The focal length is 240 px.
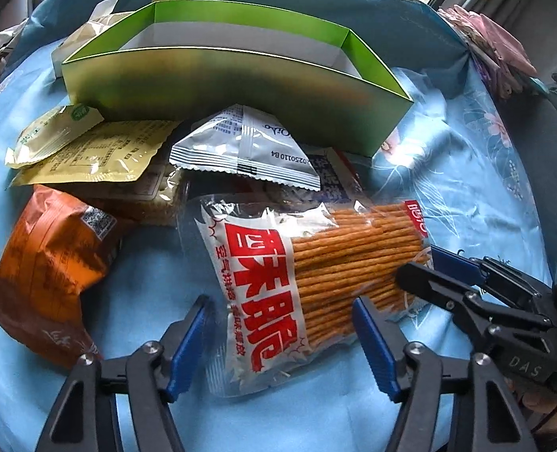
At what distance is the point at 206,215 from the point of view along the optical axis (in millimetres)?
103

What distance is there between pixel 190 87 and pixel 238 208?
0.326ft

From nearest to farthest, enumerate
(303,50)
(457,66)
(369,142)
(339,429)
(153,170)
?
1. (339,429)
2. (153,170)
3. (369,142)
4. (303,50)
5. (457,66)

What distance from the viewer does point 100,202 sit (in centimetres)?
10.0

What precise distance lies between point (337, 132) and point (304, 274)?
128mm

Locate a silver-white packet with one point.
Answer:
(242, 153)

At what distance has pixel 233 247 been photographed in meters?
0.099

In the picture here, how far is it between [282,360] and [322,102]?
16.5cm

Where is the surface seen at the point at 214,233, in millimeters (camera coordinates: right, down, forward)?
(-27, 3, 100)

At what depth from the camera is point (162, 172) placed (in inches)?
5.08

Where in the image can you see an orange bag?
(48,275)

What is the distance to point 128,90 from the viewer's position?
0.127 metres

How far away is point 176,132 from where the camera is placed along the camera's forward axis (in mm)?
151

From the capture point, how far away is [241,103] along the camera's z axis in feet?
0.508

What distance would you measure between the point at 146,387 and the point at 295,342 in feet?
0.230

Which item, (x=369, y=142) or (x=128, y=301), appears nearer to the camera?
(x=128, y=301)

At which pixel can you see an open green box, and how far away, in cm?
(246, 85), 14.2 cm

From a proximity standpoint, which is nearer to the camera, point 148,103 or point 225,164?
point 225,164

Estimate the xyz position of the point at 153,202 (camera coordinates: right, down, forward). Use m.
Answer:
(-0.067, -0.013, 0.117)

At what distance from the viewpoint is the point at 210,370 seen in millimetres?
100
